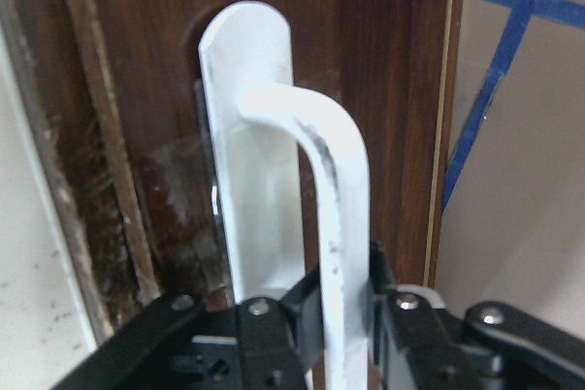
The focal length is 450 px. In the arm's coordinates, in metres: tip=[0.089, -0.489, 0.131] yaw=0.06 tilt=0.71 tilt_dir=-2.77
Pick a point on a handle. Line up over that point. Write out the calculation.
Handle: at (330, 176)
Spot straight below the gripper: (492, 151)
Error right in the picture ~ 0.014 m (as if seen from straight overhead; perspective puts the point's pixel left of the landing spot)
Error up in the picture ~ 0.049 m (as if seen from straight overhead; perspective puts the point's pixel below the landing spot)
Picture right, in the arm's axes = (cos(yaw), sin(yaw)) = (cos(0.06), sin(0.06)) = (0.998, 0.060)
Picture up, in the arm's axes = (-sin(yaw), cos(yaw)) = (-0.060, 0.998)
Move = error right * picture right + error up * picture up = 0.014 * (0.998, 0.060) + 0.049 * (-0.060, 0.998) = (0.011, 0.050) m
New position = tip + move = (0.089, -0.489) + (0.011, 0.050) = (0.100, -0.439) m
Distance to move = sqrt(0.011**2 + 0.050**2) = 0.051 m
Lined up before moving (within 0.02 m)? 0.051 >= 0.02, so no
